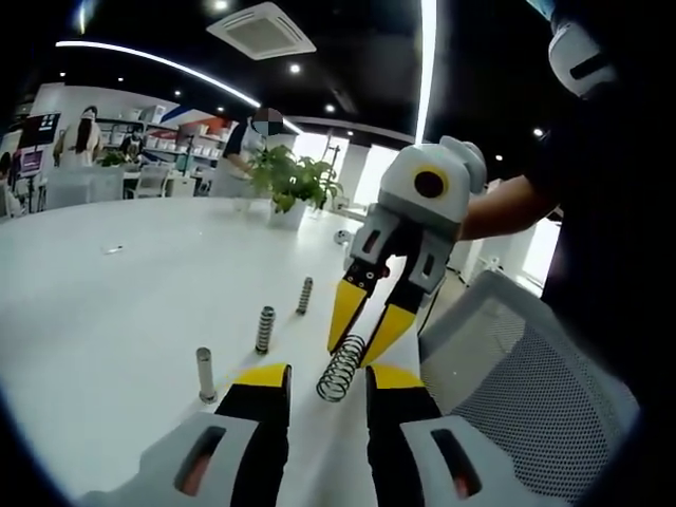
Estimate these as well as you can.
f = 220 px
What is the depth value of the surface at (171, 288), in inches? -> 10.6in.
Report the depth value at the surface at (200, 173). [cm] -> 391.8cm.
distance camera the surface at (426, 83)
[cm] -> 179.3cm.
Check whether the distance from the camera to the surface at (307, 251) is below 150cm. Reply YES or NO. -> YES.
